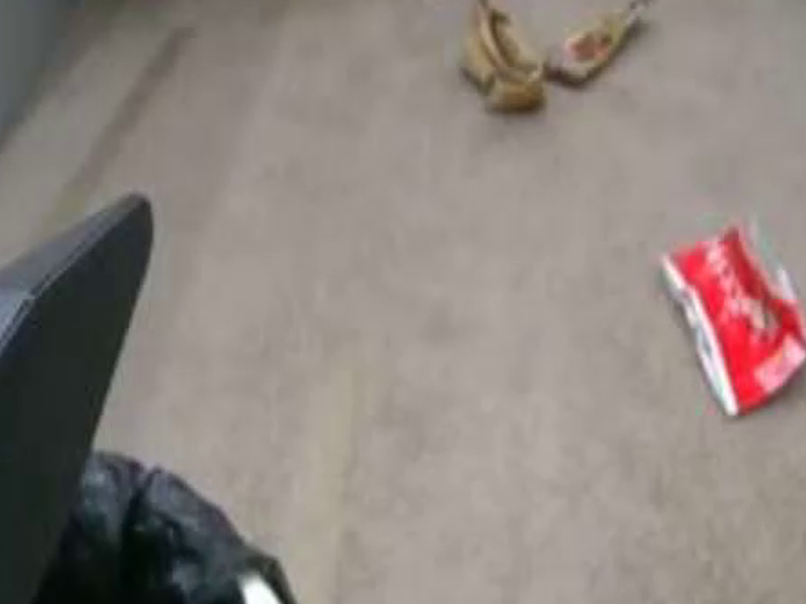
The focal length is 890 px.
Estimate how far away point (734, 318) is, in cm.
72.6
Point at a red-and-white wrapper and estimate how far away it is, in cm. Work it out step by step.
Location: (739, 303)
Edge pixels: (696, 338), (796, 297)
Span in the image = sqrt((796 - 696)**2 + (338 - 297)**2) = 108 px
Physical span ~ 8.2 cm
Depth = focal length * physical span / span in the image = 890 * 8.2 / 108 = 67.6 cm
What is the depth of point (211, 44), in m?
1.342
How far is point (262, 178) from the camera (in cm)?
101.5
